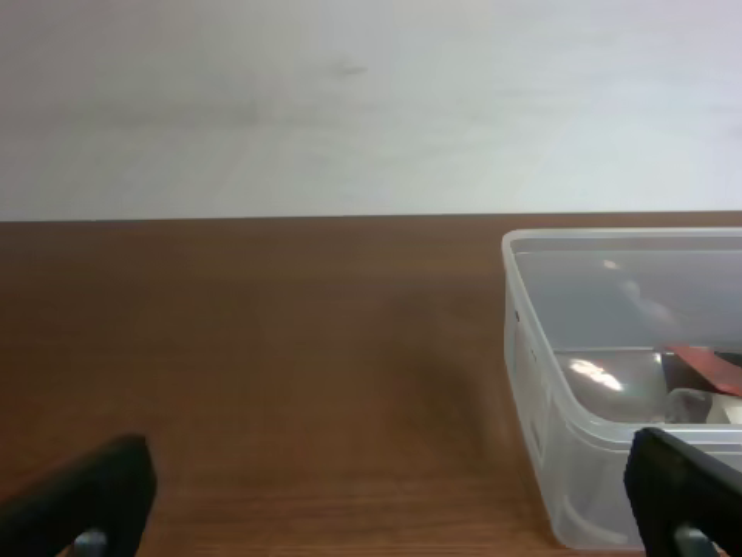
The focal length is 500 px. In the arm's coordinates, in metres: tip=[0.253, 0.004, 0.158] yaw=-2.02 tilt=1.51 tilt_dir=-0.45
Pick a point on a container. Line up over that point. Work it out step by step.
Container: at (620, 293)
Going straight down, the gripper lands: below the image
Gap right in the image ~ 0.165 m
Gap up in the image ~ 0.247 m
Image right, in the arm's axes = (cos(yaw), sin(yaw)) = (cos(-2.02), sin(-2.02)) = (-0.434, -0.901)
Image up, in the arm's axes = (-sin(yaw), cos(yaw)) = (0.901, -0.434)
Move = gap right * image right + gap up * image up = 0.165 * (-0.434, -0.901) + 0.247 * (0.901, -0.434) = (0.151, -0.256) m
Target = tip + move = (0.253, 0.004) + (0.151, -0.256) = (0.404, -0.252) m
Length of the move = sqrt(0.151**2 + (-0.256)**2) = 0.297 m
Lined up already (within 0.02 m)? 0.297 >= 0.02, so no
